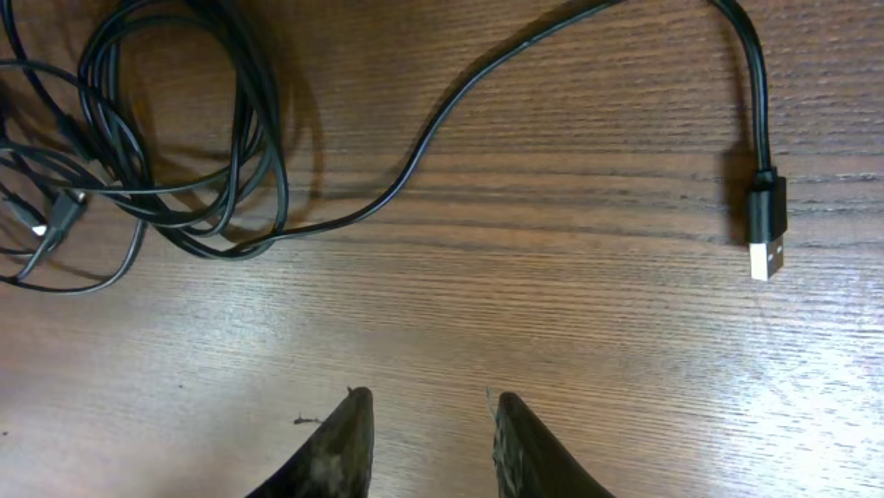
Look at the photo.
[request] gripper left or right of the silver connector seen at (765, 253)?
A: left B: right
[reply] A: left
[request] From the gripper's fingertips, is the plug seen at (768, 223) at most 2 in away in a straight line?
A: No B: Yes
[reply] A: No
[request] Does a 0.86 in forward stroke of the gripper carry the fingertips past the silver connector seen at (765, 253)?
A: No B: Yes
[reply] A: No
